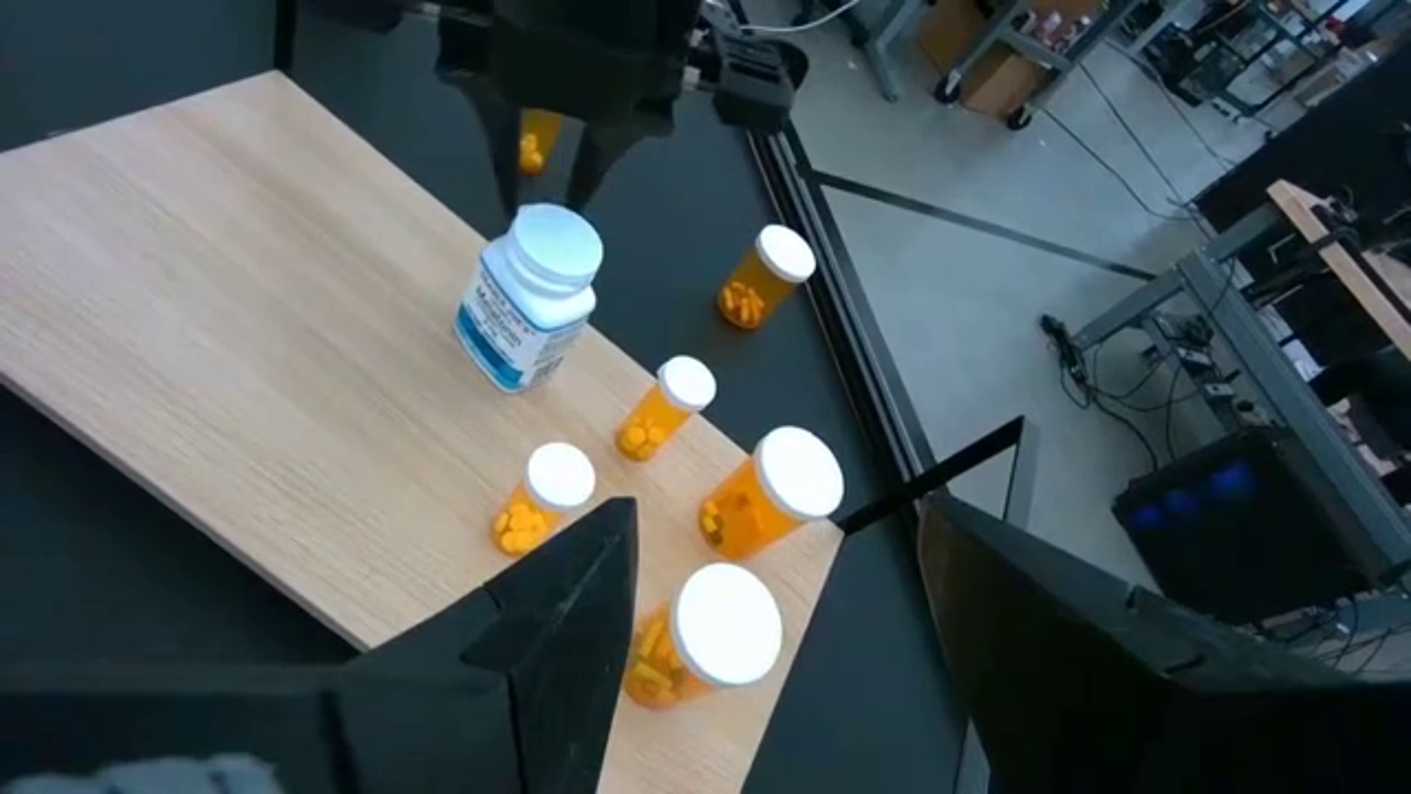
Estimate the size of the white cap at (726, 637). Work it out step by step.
Physical size ≈ 4.5 cm
Edges: (726, 563), (726, 687)
Apparent size = 687 - 563 = 124 px
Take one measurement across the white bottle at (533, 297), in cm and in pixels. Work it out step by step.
Physical size ≈ 5.1 cm
Edges: (481, 262), (581, 330)
Apparent size = √((581 - 481)² + (330 - 262)²) = 121 px
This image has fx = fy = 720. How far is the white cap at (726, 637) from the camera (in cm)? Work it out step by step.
Depth = focal length · physical size / apparent size = 720 · 4.5 / 124 = 26.1 cm
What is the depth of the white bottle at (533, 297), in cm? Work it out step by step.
Depth = focal length · physical size / apparent size = 720 · 5.1 / 121 = 30.3 cm
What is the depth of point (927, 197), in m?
2.81
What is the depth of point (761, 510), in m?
0.33
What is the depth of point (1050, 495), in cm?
215.8
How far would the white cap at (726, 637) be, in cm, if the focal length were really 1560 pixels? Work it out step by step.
Depth = focal length · physical size / apparent size = 1560 · 4.5 / 124 = 56.6 cm
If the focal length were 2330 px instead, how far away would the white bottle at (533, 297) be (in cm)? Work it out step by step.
Depth = focal length · physical size / apparent size = 2330 · 5.1 / 121 = 98.2 cm
